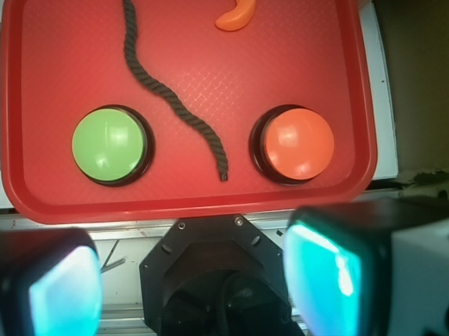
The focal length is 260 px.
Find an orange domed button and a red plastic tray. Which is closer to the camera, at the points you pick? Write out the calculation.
Orange domed button: at (298, 141), depth ≈ 24.7 cm
Red plastic tray: at (298, 55), depth ≈ 29.2 cm
Comparison: 24.7 < 29.2
Answer: orange domed button
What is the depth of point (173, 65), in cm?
28.8
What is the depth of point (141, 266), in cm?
27.4
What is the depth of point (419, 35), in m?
0.24
